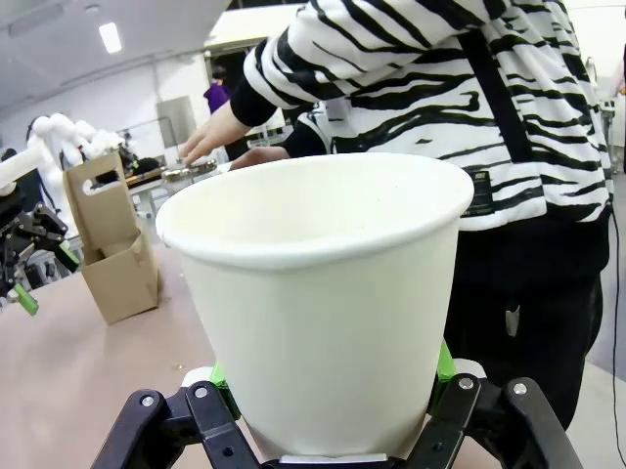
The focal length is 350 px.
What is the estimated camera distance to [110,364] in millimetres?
352

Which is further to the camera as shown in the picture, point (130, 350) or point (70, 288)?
point (70, 288)

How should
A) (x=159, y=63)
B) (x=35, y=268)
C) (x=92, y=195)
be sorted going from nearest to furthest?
(x=92, y=195) → (x=35, y=268) → (x=159, y=63)

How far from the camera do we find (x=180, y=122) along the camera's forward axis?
18.843ft

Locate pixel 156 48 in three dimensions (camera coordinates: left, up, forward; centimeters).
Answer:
(246.8, 303.5, 462.9)

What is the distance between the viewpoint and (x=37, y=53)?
2692 millimetres

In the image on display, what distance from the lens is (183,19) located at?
3645 mm

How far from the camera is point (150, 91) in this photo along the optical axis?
17.710 ft

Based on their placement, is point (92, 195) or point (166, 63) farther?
point (166, 63)

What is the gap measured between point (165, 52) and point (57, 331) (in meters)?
6.108

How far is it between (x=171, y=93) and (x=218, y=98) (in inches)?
92.64

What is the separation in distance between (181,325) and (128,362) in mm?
83

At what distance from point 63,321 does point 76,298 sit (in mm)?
90

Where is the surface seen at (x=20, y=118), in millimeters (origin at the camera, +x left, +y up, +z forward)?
(5179, 2175, 4447)

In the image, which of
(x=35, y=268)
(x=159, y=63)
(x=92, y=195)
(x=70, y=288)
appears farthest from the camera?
(x=159, y=63)

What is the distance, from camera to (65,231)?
39.7 centimetres

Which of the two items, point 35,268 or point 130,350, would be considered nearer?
point 130,350

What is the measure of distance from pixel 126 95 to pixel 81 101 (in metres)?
0.849

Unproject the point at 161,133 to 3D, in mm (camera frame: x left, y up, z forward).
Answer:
(2649, 1897, 5655)

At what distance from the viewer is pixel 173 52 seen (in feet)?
17.187

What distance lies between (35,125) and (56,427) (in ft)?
6.451

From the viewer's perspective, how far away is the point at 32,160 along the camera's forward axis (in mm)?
294

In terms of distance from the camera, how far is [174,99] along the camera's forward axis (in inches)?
220.30
